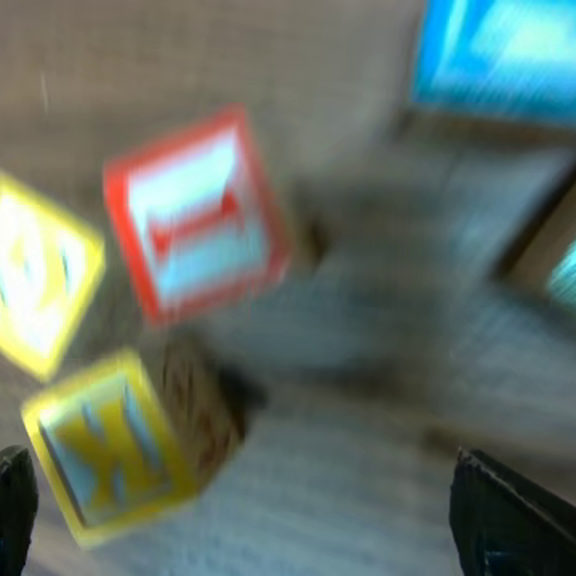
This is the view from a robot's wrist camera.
in gripper frame, up/down to the yellow-edged block seen at (x=29, y=264)?
Move 3.1 centimetres up.
What's the along-axis gap between the gripper tips and the yellow-edged block seen at (x=29, y=264)?
2.5 centimetres or so.
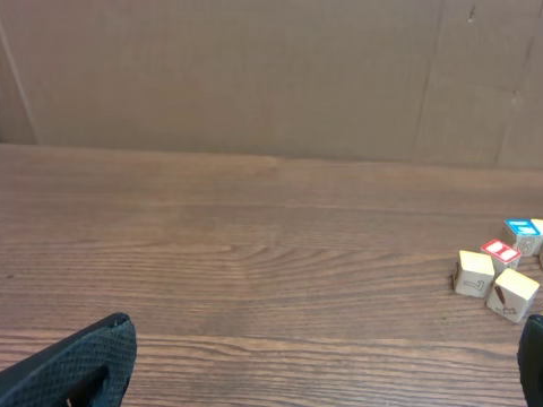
What's the along-axis gap between the gripper tips and the pale block seen at (x=473, y=277)?
20.5 centimetres or so.
